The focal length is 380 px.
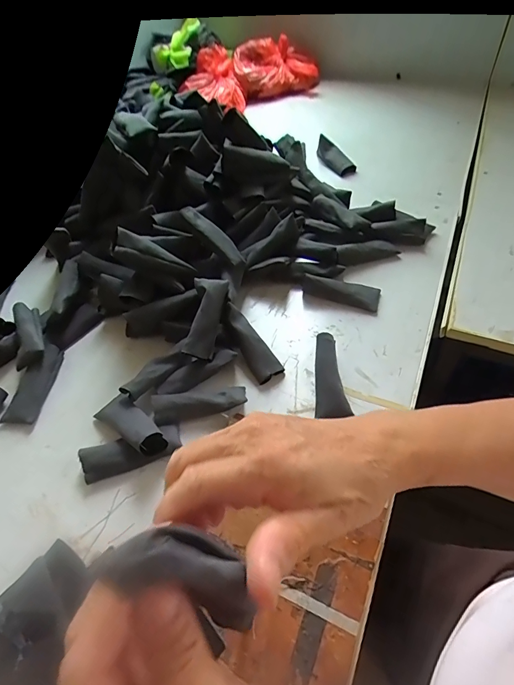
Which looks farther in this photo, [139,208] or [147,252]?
[139,208]

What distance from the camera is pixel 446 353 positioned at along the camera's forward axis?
552 mm

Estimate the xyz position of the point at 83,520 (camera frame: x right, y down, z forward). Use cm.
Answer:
(-17.4, 17.8, 38.4)

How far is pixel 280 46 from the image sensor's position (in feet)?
3.364

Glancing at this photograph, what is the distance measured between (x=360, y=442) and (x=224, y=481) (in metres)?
0.074

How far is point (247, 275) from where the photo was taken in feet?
1.821

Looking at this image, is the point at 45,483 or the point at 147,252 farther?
the point at 147,252

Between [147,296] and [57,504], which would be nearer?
[57,504]

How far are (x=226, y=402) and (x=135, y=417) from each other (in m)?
0.100

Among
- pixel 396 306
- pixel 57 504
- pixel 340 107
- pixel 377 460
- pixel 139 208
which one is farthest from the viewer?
pixel 340 107

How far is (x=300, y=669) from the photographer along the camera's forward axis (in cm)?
29.0

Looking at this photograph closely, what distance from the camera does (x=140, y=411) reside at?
0.428m

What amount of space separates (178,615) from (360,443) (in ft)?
0.361

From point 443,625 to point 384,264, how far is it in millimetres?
447

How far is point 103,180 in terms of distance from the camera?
1.809 feet

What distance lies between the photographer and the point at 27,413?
46.0 cm

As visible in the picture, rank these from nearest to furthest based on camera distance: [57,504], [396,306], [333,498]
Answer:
[333,498] < [57,504] < [396,306]

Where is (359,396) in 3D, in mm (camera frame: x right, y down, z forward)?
(120, 63, 447)

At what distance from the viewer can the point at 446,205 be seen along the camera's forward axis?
654 mm

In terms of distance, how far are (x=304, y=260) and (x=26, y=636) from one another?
1.693 feet

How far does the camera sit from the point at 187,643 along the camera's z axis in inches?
5.12

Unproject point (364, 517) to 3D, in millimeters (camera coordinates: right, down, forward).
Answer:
(51, 83, 180)

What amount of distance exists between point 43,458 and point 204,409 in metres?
0.189
